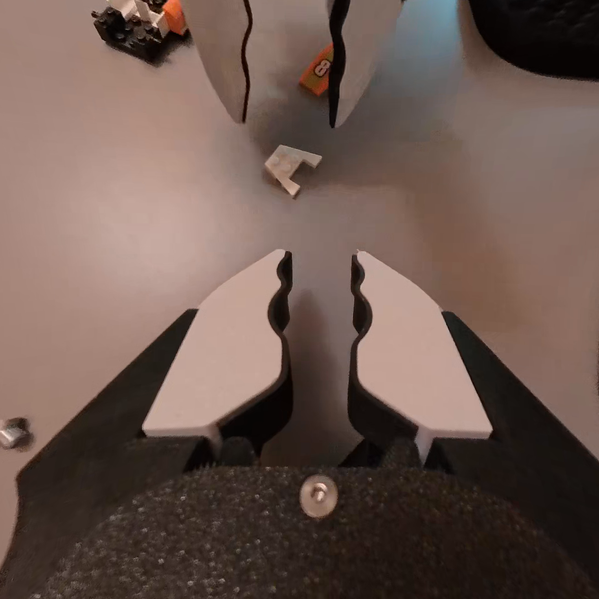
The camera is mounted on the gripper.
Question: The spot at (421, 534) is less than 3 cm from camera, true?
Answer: no

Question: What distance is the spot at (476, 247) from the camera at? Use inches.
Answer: Approximately 7.0 in.

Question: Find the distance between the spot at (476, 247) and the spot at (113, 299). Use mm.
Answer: I'd say 196 mm.

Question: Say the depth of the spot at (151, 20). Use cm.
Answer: The spot at (151, 20) sits about 19.1 cm away.

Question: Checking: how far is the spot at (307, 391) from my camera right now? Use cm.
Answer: Close to 15.6 cm.

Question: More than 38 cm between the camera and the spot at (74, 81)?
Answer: no

